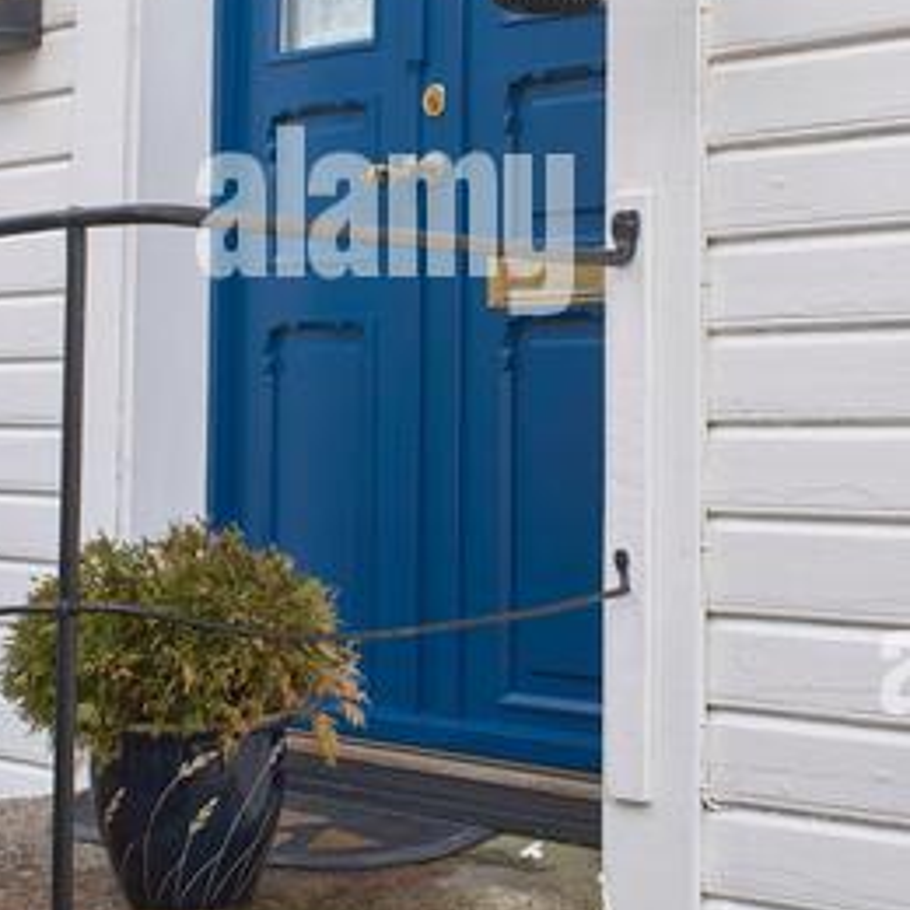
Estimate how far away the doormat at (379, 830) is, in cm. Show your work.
Opposite edges: (280, 817), (484, 841)
Physical span ≈ 32.6 cm
Apparent span = √((484 − 280)² + (841 − 817)²) = 205 px
Focal length ≈ 1970 px
Distance from the camera = focal length × physical span ÷ apparent span = 1970 × 32.6 ÷ 205 = 313.3 cm
